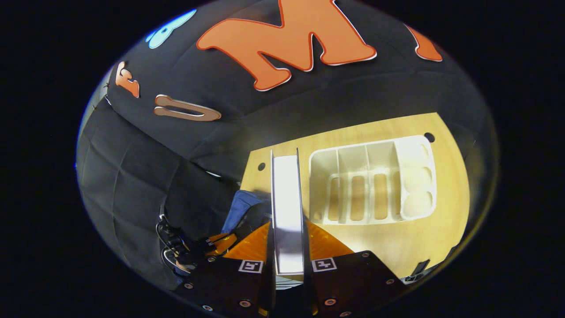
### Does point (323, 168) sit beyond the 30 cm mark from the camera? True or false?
True.

